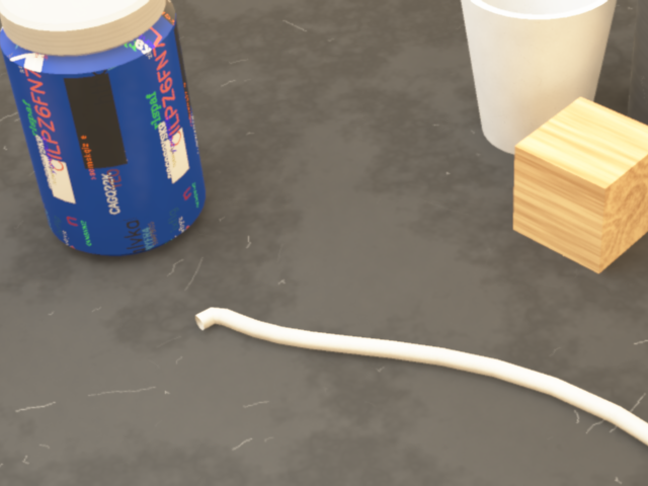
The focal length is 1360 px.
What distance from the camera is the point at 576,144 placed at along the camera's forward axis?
22.24 inches

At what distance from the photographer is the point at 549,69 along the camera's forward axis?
1.952 feet

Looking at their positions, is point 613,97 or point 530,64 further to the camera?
point 613,97

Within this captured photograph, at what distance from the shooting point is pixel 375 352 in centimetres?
54.0

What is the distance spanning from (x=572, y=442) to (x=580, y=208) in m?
0.105

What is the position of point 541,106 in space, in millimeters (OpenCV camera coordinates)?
(98, -61, 611)

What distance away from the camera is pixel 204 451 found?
51.3 cm

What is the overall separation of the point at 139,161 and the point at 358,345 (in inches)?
4.75

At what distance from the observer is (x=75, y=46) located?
20.82 inches

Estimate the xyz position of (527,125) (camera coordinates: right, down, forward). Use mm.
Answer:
(93, -54, 621)

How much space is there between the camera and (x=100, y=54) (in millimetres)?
535

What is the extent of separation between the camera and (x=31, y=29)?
0.528 meters

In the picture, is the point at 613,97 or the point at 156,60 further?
the point at 613,97

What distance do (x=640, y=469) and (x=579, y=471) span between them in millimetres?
22

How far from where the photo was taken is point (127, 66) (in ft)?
1.766

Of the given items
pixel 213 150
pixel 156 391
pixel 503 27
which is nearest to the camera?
pixel 156 391

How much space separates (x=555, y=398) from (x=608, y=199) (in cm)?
8.6

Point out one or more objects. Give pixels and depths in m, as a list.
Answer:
- block (589, 183): 0.546 m
